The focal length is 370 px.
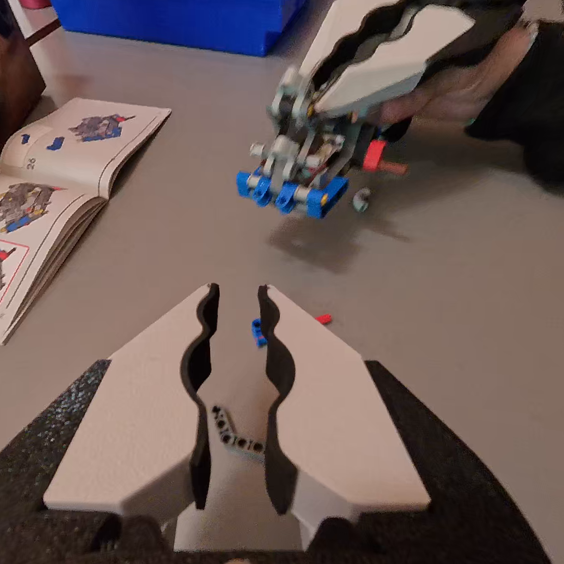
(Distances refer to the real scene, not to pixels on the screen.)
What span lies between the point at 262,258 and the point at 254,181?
60 mm

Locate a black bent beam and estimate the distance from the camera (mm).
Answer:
(228,437), 179 mm

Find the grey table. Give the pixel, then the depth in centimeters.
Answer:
[162, 250], 26.1 centimeters

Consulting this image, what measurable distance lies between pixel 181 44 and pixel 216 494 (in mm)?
477

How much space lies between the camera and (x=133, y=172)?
0.313m

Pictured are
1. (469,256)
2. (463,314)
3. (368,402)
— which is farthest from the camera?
(469,256)

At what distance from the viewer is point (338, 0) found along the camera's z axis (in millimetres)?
228

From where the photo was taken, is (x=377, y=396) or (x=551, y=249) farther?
(x=551, y=249)

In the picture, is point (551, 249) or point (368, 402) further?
point (551, 249)

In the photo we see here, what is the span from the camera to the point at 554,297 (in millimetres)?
253

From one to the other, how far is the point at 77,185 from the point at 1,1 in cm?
17.9

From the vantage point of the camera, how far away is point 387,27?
24.2 centimetres

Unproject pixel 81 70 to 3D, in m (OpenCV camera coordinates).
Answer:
(-0.222, -0.226, 0.417)

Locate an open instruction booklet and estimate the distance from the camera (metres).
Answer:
(27,221), 0.248 metres

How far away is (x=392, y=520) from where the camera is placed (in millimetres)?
60

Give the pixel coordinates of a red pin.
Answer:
[324, 318]

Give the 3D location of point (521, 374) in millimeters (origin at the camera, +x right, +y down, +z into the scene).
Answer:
(130, 54, 218)

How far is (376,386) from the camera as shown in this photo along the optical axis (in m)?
0.089

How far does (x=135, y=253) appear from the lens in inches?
10.16

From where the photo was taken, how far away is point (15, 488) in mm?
56

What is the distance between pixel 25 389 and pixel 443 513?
21.7 centimetres
